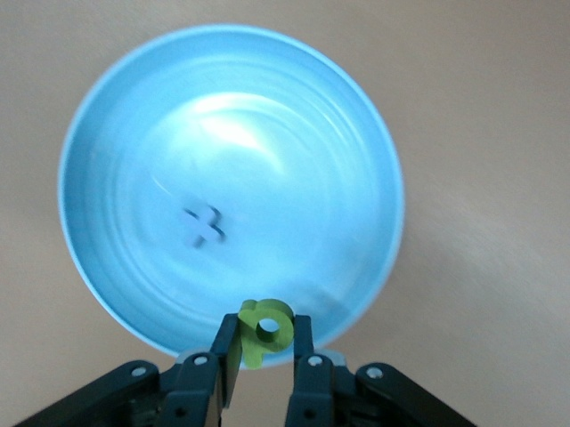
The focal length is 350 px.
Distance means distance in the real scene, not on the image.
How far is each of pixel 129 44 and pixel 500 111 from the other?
23.0 cm

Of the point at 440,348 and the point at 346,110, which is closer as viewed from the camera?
the point at 346,110

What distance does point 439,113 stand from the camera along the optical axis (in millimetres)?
210

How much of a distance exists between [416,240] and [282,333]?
0.12 m

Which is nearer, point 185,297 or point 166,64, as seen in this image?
point 166,64

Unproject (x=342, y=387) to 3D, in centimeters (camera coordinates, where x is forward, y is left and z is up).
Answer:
(11.1, -1.8, -5.5)

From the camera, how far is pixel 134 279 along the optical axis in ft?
0.74

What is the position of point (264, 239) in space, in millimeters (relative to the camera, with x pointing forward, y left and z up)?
(223, 15, -14)

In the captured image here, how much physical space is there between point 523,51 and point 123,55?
9.45 inches

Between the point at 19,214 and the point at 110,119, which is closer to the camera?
the point at 110,119

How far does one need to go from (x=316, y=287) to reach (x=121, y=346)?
0.481 feet

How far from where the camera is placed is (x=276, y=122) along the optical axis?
0.21 m

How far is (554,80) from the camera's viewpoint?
0.674ft

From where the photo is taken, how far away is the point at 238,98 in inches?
8.10

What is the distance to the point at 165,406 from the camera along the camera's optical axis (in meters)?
0.09

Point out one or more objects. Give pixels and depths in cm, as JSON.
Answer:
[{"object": "small green letter", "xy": [266, 331], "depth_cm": 15.4}]

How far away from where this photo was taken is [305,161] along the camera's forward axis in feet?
0.69

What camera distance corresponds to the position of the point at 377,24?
0.663 feet
